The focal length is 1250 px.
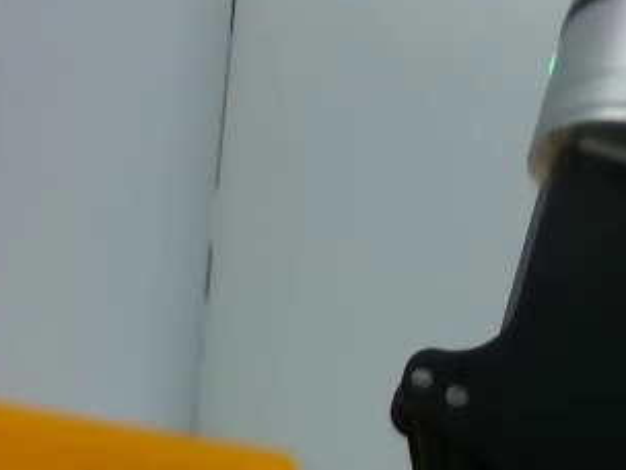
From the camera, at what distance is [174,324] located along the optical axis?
3.121ft

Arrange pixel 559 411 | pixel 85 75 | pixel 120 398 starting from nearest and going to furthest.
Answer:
pixel 559 411, pixel 85 75, pixel 120 398

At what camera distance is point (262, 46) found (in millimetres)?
984

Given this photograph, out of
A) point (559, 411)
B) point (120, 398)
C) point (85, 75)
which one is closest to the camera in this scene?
point (559, 411)

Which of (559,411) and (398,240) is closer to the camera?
(559,411)

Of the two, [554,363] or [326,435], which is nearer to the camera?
[554,363]

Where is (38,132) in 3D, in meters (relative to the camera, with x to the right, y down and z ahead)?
(-0.161, -0.060, 0.732)

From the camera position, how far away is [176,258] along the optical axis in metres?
0.939

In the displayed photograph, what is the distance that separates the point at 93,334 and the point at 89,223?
0.078 metres

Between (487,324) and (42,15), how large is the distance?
39.3 centimetres

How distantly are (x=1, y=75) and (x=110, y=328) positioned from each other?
0.734 ft

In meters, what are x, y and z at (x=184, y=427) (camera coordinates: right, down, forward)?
(-0.102, 0.154, 0.987)

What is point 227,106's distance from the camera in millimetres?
995

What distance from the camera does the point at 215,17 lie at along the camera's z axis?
3.148 feet

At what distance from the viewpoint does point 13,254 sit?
28.36 inches

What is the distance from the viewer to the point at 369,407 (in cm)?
95.4

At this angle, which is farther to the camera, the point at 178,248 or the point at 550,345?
the point at 178,248

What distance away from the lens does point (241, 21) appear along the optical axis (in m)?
0.990

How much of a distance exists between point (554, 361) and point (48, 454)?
366 mm

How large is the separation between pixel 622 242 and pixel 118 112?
21.14 inches

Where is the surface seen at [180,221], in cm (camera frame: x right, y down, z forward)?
(-9.9, -1.0, 94.0)

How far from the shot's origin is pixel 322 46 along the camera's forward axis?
3.171ft

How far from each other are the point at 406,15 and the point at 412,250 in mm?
171
